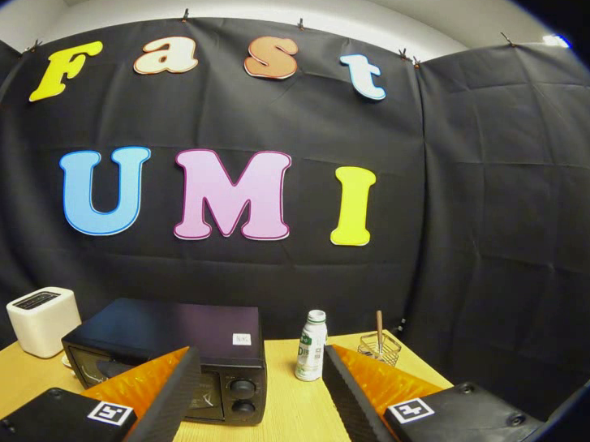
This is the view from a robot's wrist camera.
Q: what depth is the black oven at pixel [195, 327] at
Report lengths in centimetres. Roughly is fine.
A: approximately 40 cm
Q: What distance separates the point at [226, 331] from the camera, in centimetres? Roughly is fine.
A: approximately 40 cm
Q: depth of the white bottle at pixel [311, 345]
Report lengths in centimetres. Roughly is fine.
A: approximately 49 cm
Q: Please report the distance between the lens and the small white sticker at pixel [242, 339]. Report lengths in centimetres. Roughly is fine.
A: approximately 37 cm
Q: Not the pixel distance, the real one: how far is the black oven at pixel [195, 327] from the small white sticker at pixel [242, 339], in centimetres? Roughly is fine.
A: approximately 9 cm
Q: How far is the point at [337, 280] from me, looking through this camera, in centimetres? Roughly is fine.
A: approximately 90 cm
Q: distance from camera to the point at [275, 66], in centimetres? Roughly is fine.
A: approximately 83 cm
